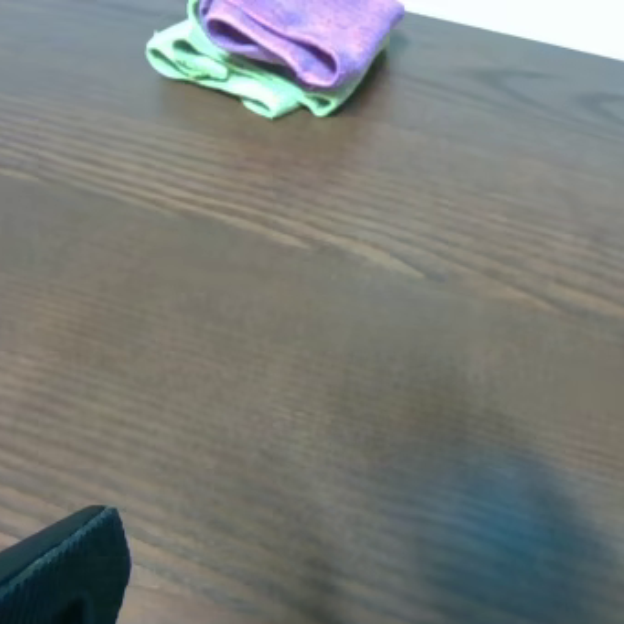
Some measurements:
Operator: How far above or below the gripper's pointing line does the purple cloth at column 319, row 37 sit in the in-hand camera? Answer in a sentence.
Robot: In the gripper frame, the vertical correction needed to align with the purple cloth at column 319, row 37 is 7.4 cm up.
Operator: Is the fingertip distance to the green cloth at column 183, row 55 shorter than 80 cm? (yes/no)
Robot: yes
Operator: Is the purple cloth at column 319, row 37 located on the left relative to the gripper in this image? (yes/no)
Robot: yes
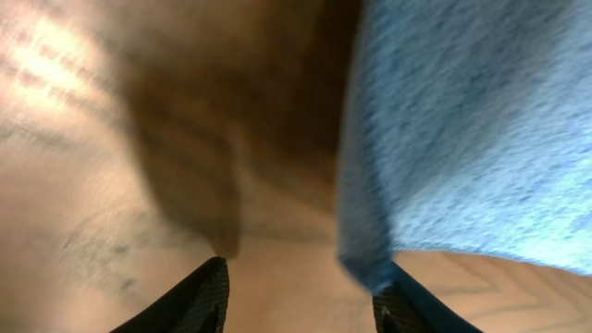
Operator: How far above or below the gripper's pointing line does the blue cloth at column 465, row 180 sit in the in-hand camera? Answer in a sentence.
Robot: In the gripper frame, the vertical correction needed to align with the blue cloth is 1.9 cm up.
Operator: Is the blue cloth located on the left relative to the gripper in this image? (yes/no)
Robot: no
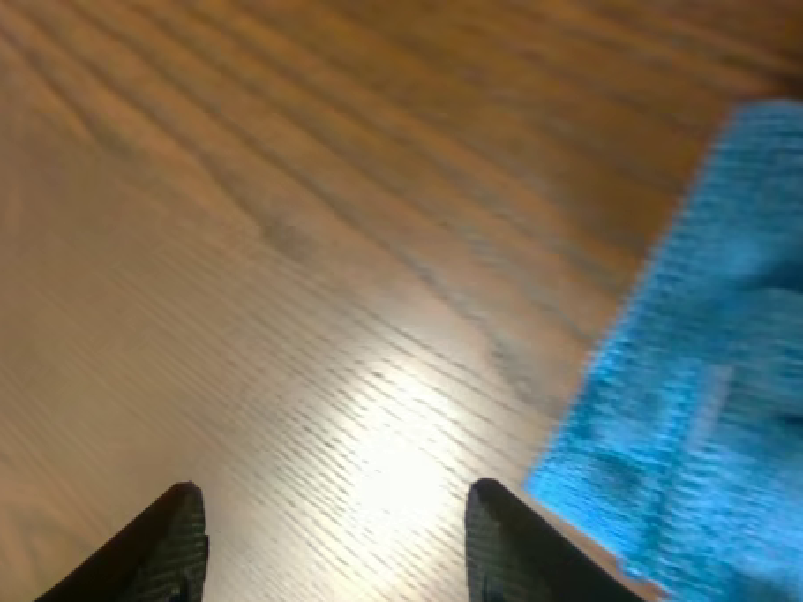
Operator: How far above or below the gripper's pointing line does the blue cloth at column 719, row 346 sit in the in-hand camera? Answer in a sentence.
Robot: In the gripper frame, the vertical correction needed to align with the blue cloth is 1.8 cm up.
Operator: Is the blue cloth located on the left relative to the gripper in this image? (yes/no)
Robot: no
